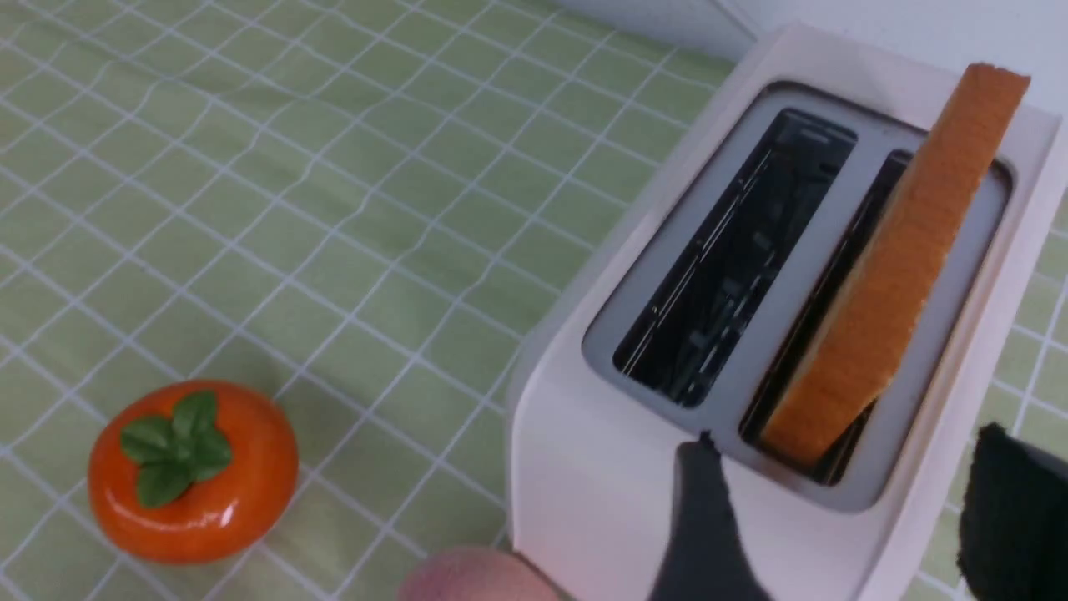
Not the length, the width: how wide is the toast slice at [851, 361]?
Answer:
Roughly 0.019 m.
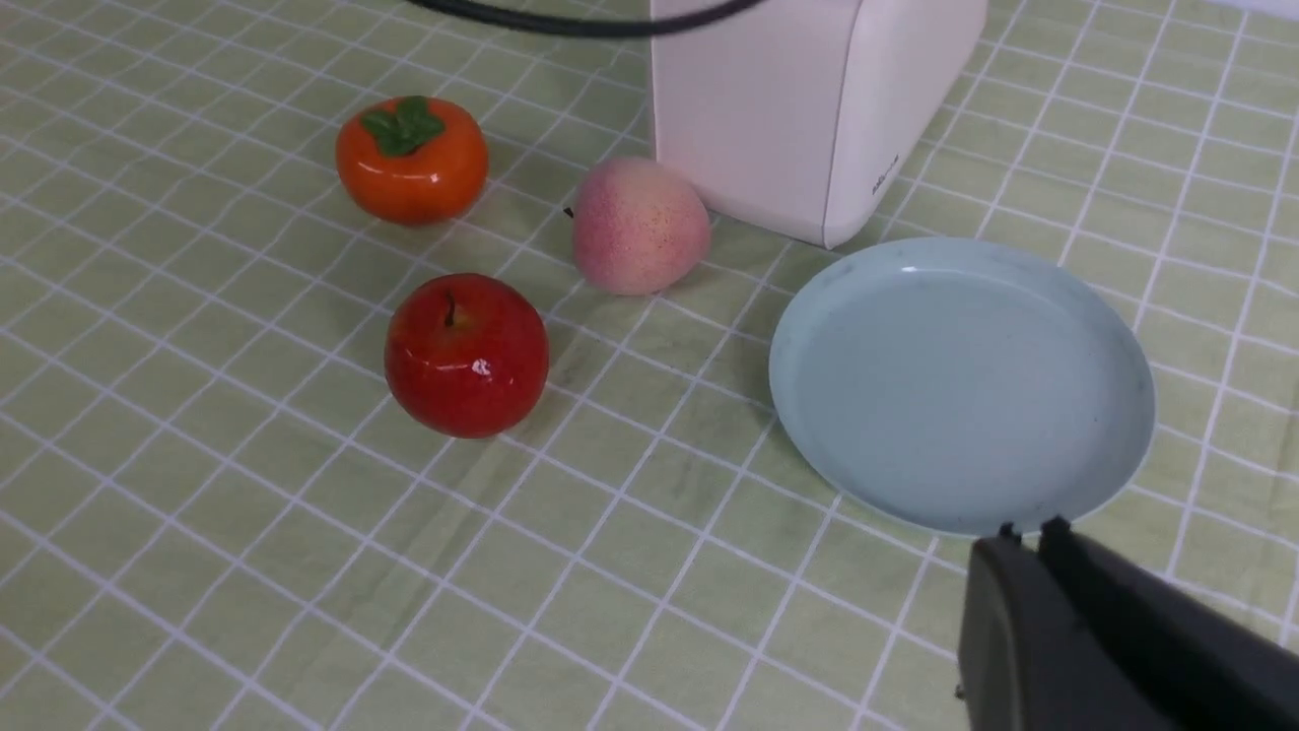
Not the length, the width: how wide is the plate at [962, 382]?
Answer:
Roughly 0.187 m.
